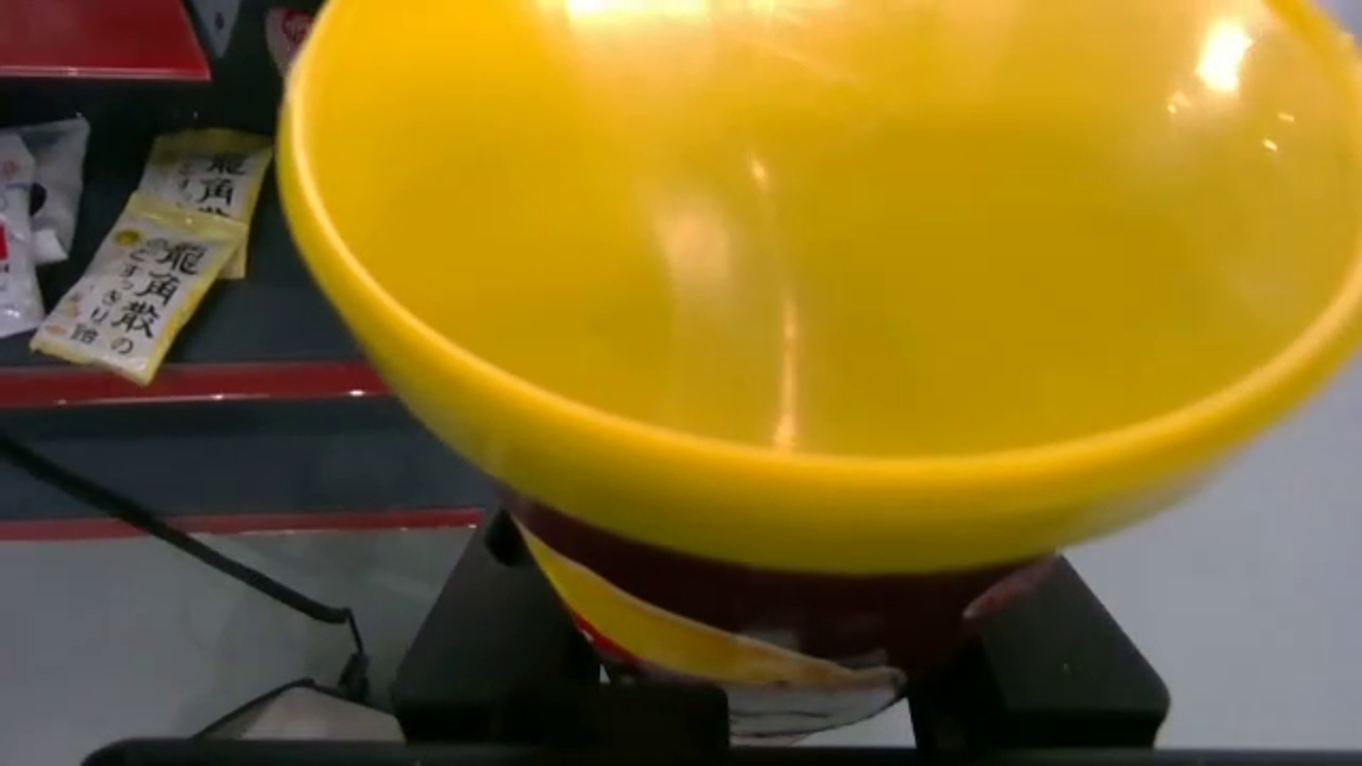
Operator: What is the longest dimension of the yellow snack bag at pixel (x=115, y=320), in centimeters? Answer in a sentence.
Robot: The object referred to as the yellow snack bag at pixel (x=115, y=320) is roughly 18.3 cm long.
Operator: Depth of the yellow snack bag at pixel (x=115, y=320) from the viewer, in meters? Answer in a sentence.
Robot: The range from the camera to the yellow snack bag at pixel (x=115, y=320) is 0.681 m.
